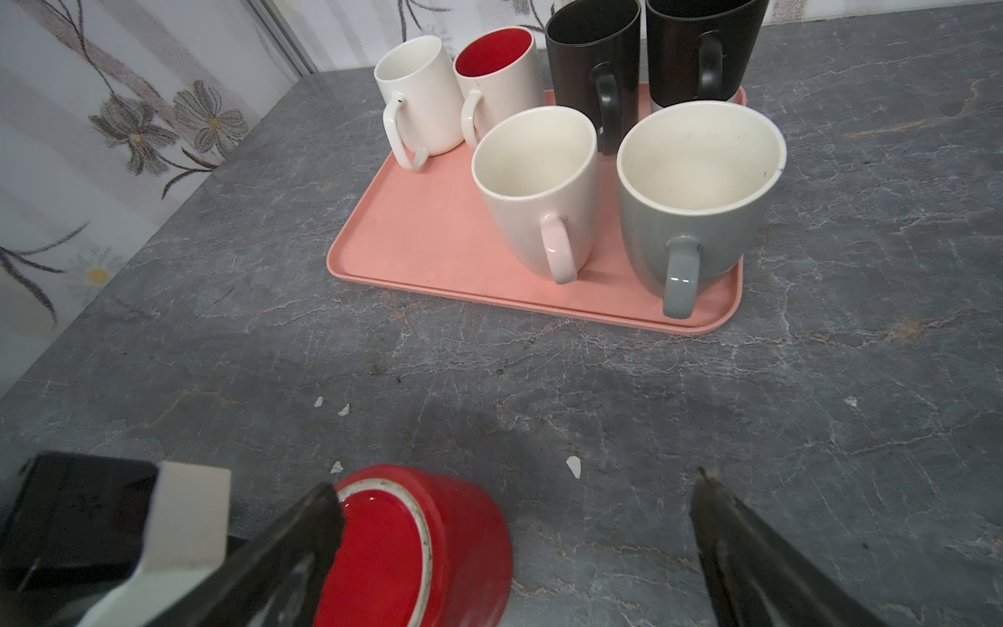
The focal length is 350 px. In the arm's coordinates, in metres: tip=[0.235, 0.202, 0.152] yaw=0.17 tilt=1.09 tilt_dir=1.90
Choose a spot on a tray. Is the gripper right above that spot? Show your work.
Tray: pixel (419, 240)
Going straight down, the gripper lands at: (583, 533)
Gap right in the picture ~ -0.137 m
Gap up in the picture ~ 0.243 m
Picture right, in the arm's axes = (cos(yaw), sin(yaw)) = (cos(0.17), sin(0.17)) = (0.986, 0.169)
Picture up, in the arm's axes = (-sin(yaw), cos(yaw)) = (-0.169, 0.986)
Move = gap right * picture right + gap up * picture up = -0.137 * (0.986, 0.169) + 0.243 * (-0.169, 0.986) = (-0.176, 0.216) m
Goal = tip + move = (0.235, 0.202) + (-0.176, 0.216) = (0.059, 0.418) m
Length of the move = sqrt((-0.176)**2 + 0.216**2) = 0.279 m
Lined up (within 0.02 m)? 0.279 >= 0.02, so no
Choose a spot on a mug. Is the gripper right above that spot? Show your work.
Mug: pixel (534, 155)
Going straight down, the gripper lands at: (583, 533)
Gap right in the picture ~ 0.001 m
Gap up in the picture ~ 0.218 m
Picture right, in the arm's axes = (cos(yaw), sin(yaw)) = (cos(0.17), sin(0.17)) = (0.986, 0.169)
Picture up, in the arm's axes = (-sin(yaw), cos(yaw)) = (-0.169, 0.986)
Move = gap right * picture right + gap up * picture up = 0.001 * (0.986, 0.169) + 0.218 * (-0.169, 0.986) = (-0.036, 0.215) m
Goal = tip + move = (0.235, 0.202) + (-0.036, 0.215) = (0.199, 0.417) m
Length of the move = sqrt((-0.036)**2 + 0.215**2) = 0.218 m
Lined up (within 0.02 m)? 0.218 >= 0.02, so no
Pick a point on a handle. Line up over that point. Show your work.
Handle: pixel (551, 225)
Going straight down, the gripper lands at: (583, 533)
Gap right in the picture ~ 0.011 m (as if seen from straight overhead; perspective puts the point's pixel left of the landing spot)
Gap up in the picture ~ 0.141 m
Picture right, in the arm's axes = (cos(yaw), sin(yaw)) = (cos(0.17), sin(0.17)) = (0.986, 0.169)
Picture up, in the arm's axes = (-sin(yaw), cos(yaw)) = (-0.169, 0.986)
Move = gap right * picture right + gap up * picture up = 0.011 * (0.986, 0.169) + 0.141 * (-0.169, 0.986) = (-0.013, 0.141) m
Goal = tip + move = (0.235, 0.202) + (-0.013, 0.141) = (0.222, 0.343) m
Length of the move = sqrt((-0.013)**2 + 0.141**2) = 0.142 m
Lined up before the move (within 0.02 m)? 0.142 >= 0.02, so no
